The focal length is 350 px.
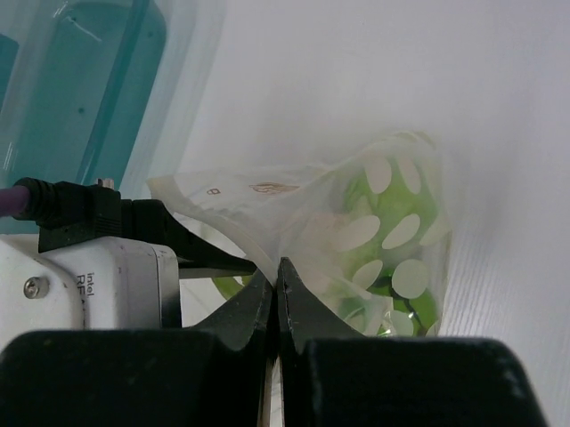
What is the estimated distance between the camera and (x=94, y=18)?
46.2cm

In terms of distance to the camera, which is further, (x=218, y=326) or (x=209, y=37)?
(x=209, y=37)

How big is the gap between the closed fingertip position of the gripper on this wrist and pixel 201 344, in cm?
11.6

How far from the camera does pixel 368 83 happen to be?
1.198 ft

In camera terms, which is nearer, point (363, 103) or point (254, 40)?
point (363, 103)

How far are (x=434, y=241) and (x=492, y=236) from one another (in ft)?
0.17

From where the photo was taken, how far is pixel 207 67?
1.364 ft

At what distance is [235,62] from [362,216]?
23.4cm

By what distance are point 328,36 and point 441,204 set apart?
8.57 inches

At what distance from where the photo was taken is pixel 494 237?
32.1 centimetres

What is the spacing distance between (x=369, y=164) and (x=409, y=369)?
1.091 feet

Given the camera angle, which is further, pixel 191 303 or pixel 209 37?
pixel 209 37

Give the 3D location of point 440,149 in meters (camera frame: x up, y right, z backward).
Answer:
(0.065, 0.152, -0.340)

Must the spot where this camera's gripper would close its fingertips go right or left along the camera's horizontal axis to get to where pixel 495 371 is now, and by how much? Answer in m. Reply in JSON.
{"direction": "right", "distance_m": 0.023}

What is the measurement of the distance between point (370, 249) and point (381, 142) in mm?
109

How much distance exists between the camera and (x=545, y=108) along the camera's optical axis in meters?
0.32

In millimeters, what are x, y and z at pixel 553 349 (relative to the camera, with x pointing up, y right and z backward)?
(-116, 234, -301)

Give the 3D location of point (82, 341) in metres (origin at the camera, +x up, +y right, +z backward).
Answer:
(-0.012, -0.019, -0.033)

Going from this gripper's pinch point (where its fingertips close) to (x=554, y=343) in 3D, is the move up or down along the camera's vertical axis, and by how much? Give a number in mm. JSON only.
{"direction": "down", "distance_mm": 91}

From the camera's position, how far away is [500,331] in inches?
12.27

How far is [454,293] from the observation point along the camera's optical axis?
1.064 feet

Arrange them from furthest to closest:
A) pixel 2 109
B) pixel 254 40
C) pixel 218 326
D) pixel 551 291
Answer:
pixel 2 109 > pixel 254 40 > pixel 551 291 > pixel 218 326

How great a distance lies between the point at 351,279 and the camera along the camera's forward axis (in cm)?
31.9

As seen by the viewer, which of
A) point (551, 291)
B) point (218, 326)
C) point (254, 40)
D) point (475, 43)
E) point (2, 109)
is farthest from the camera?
point (2, 109)

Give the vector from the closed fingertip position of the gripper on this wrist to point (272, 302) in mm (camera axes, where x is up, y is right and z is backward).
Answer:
(-4, 0, 52)

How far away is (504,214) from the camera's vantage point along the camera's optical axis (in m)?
0.32

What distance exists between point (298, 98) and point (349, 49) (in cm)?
7.5
